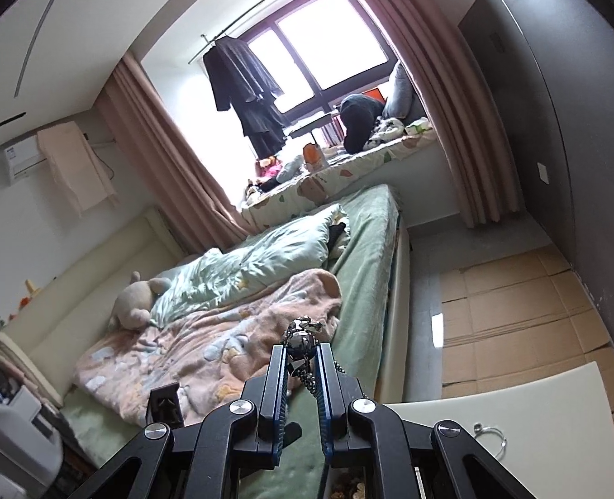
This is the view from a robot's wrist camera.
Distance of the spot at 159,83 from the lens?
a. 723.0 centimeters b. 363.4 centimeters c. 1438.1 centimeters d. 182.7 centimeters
d
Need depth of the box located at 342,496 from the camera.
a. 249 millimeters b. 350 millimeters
a
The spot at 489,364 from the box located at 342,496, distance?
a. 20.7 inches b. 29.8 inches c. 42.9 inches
b
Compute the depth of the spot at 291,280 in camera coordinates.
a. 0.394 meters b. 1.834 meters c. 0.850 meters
c
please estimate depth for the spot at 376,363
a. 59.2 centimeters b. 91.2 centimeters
a
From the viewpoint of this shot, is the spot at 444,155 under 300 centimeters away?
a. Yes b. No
a
